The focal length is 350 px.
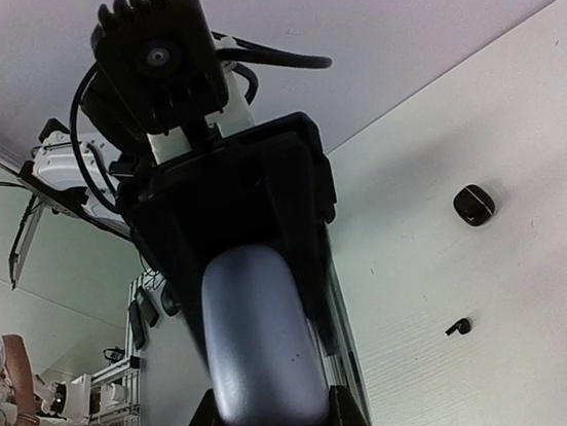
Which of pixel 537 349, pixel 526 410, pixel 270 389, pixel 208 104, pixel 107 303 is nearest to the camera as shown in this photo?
pixel 270 389

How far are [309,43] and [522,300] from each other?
0.452 meters

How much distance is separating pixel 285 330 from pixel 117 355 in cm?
224.9

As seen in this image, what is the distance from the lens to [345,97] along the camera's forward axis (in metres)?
0.572

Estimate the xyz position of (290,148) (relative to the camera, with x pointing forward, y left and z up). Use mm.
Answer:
(142, -3, 26)

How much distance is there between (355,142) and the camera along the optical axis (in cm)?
61.8

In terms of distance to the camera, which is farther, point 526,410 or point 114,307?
point 114,307

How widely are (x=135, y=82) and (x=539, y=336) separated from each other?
0.409m

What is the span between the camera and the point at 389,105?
23.28 inches

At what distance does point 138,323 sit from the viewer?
796mm

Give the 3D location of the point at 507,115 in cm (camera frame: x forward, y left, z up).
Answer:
(43.1, -32.6, 14.4)

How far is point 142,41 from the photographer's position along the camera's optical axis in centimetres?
9.3

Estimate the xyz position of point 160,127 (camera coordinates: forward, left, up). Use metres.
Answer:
(0.124, 0.046, 0.032)

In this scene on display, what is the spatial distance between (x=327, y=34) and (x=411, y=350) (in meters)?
0.454

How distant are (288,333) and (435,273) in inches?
15.07

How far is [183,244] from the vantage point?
139 mm

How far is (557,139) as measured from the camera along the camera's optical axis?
36.4 centimetres

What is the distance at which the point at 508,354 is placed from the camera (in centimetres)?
30.6

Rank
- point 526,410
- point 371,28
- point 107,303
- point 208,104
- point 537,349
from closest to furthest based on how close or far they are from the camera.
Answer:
point 208,104
point 526,410
point 537,349
point 371,28
point 107,303

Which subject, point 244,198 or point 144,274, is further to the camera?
point 144,274

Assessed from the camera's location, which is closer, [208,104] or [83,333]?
[208,104]

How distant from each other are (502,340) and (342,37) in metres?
0.465

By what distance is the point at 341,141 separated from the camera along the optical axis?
2.100 feet
